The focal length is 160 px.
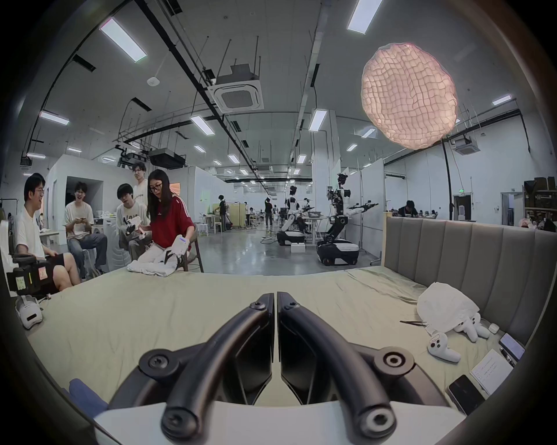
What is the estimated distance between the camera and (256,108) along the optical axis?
3.15 m

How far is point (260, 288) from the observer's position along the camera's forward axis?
2.653ft

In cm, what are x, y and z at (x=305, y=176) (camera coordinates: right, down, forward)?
(127.4, -223.4, 754.7)

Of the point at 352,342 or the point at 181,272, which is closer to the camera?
the point at 352,342

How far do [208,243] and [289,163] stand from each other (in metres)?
5.91

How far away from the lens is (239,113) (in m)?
5.67

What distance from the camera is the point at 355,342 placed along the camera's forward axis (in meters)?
0.38

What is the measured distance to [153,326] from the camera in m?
0.39

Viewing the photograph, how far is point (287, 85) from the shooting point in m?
4.09

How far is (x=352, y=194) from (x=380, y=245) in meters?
1.69

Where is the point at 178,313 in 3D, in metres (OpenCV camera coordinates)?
(-0.397, 0.360, 0.509)

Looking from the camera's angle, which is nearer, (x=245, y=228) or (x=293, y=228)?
(x=293, y=228)

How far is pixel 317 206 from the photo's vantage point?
6.01m

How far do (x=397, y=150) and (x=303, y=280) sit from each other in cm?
867.9

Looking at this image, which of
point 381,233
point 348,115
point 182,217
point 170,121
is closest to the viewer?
point 182,217

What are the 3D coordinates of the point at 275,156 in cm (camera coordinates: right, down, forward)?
(-17.6, -355.7, 835.8)

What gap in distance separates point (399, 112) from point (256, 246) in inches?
157.91

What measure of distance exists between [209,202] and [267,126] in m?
4.29

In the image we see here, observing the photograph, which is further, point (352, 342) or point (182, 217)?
point (182, 217)

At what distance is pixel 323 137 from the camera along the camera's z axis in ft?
19.11

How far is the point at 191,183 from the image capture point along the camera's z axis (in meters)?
6.35

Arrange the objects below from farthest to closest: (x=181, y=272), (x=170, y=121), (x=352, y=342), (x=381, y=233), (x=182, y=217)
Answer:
1. (x=170, y=121)
2. (x=381, y=233)
3. (x=182, y=217)
4. (x=181, y=272)
5. (x=352, y=342)

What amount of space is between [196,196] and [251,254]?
14.352ft
